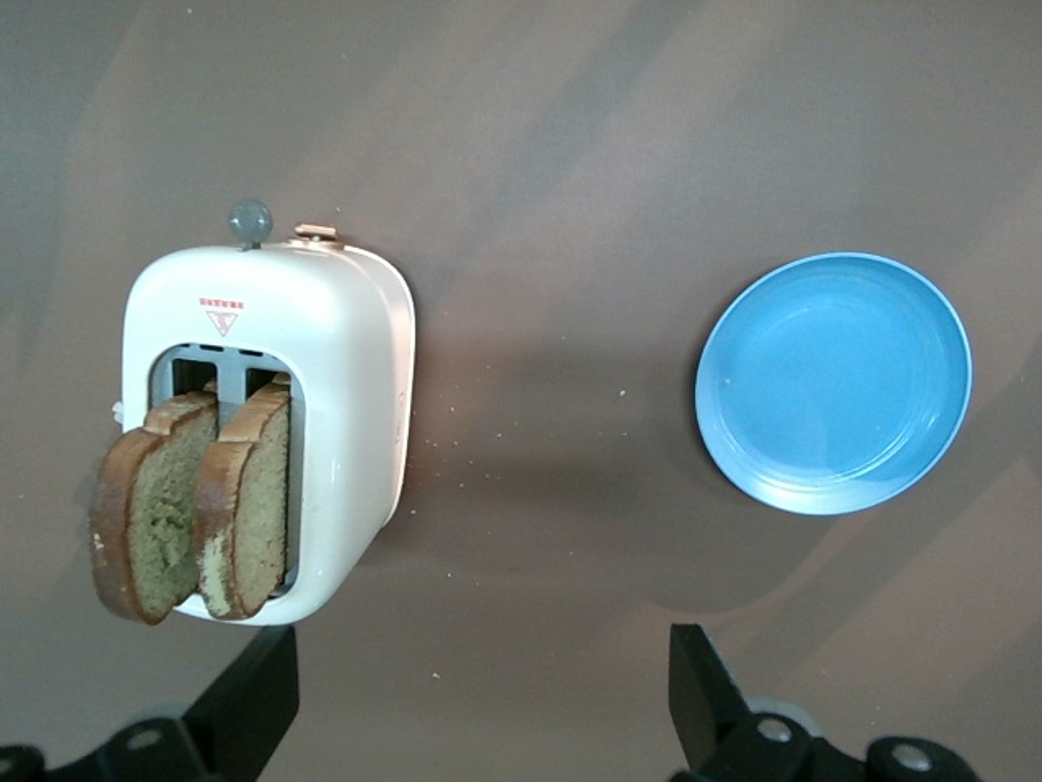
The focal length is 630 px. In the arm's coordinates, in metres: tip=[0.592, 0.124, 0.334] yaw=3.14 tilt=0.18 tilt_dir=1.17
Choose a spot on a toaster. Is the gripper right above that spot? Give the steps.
Toaster: at (313, 308)
Spot straight below the gripper: (543, 366)
Offset right in the image: about -0.115 m
Offset up in the image: about 0.066 m
Image right, in the arm's axes = (cos(yaw), sin(yaw)) = (cos(3.14), sin(3.14)) = (-1.000, 0.002)
Image up, in the arm's axes = (-sin(yaw), cos(yaw)) = (-0.002, -1.000)
Move = offset right * image right + offset up * image up = -0.115 * (-1.000, 0.002) + 0.066 * (-0.002, -1.000) = (0.115, -0.066) m
New position = tip + move = (0.592, 0.124) + (0.115, -0.066) = (0.707, 0.058) m
Length of the move = sqrt(0.115^2 + (-0.066)^2) = 0.133 m
Lined up (within 0.02 m)? 0.133 >= 0.02, so no
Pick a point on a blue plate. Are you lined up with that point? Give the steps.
Blue plate: at (834, 383)
Spot straight below the gripper: (543, 366)
Offset right in the image: about 0.224 m
Offset up in the image: about -0.016 m
Image right, in the arm's axes = (cos(yaw), sin(yaw)) = (cos(3.14), sin(3.14)) = (-1.000, 0.002)
Image up, in the arm's axes = (-sin(yaw), cos(yaw)) = (-0.002, -1.000)
Move = offset right * image right + offset up * image up = 0.224 * (-1.000, 0.002) + (-0.016) * (-0.002, -1.000) = (-0.224, 0.016) m
New position = tip + move = (0.592, 0.124) + (-0.224, 0.016) = (0.368, 0.140) m
Length of the move = sqrt((-0.224)^2 + 0.016^2) = 0.225 m
Lined up (within 0.02 m)? 0.225 >= 0.02, so no
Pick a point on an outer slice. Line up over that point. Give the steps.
Outer slice: at (142, 512)
Spot straight below the gripper: (543, 366)
Offset right in the image: about -0.183 m
Offset up in the image: about -0.022 m
Image right, in the arm's axes = (cos(yaw), sin(yaw)) = (cos(3.14), sin(3.14)) = (-1.000, 0.002)
Image up, in the arm's axes = (-sin(yaw), cos(yaw)) = (-0.002, -1.000)
Move = offset right * image right + offset up * image up = -0.183 * (-1.000, 0.002) + (-0.022) * (-0.002, -1.000) = (0.183, 0.022) m
New position = tip + move = (0.592, 0.124) + (0.183, 0.022) = (0.775, 0.146) m
Length of the move = sqrt(0.183^2 + 0.022^2) = 0.184 m
Lined up already (within 0.02 m)? 0.184 >= 0.02, so no
